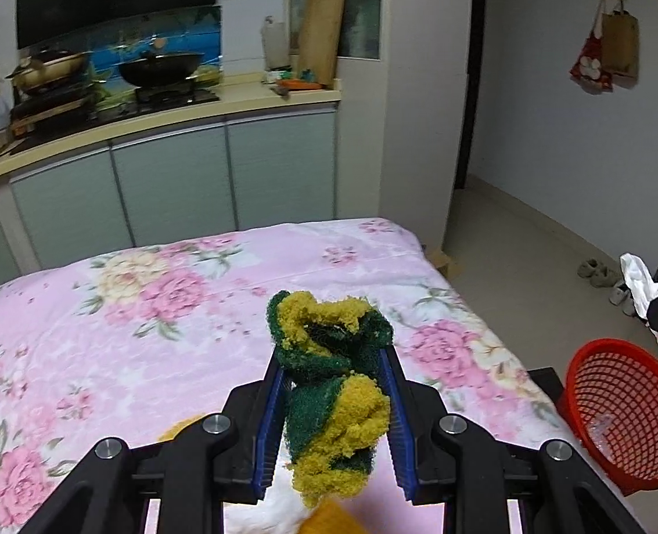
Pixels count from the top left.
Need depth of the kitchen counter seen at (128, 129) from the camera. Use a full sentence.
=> From where the picture was taken, the kitchen counter seen at (128, 129) is about 863 mm away.
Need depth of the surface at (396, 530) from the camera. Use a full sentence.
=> From where the picture was taken, the surface at (396, 530) is about 187 mm away.
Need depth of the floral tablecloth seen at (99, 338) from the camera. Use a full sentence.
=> From where the picture was taken, the floral tablecloth seen at (99, 338) is about 315 mm away.
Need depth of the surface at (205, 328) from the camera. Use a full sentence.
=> From where the picture was taken, the surface at (205, 328) is about 340 mm away.
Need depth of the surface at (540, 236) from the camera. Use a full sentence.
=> From where the picture was taken, the surface at (540, 236) is about 1863 mm away.
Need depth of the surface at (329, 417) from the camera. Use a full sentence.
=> From where the picture was taken, the surface at (329, 417) is about 89 mm away.
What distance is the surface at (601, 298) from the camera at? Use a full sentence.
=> The depth of the surface at (601, 298) is 1399 mm.
